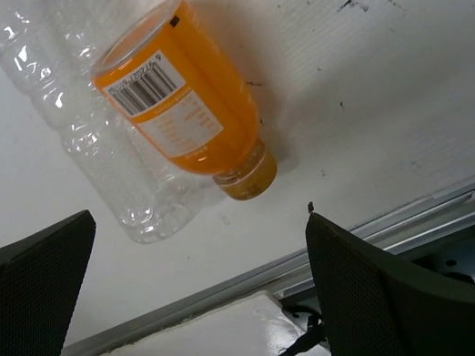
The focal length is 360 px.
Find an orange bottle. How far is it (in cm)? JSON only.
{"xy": [166, 74], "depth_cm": 16.0}
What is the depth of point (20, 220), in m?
0.387
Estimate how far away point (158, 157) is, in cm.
27.8
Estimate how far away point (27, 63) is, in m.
0.204
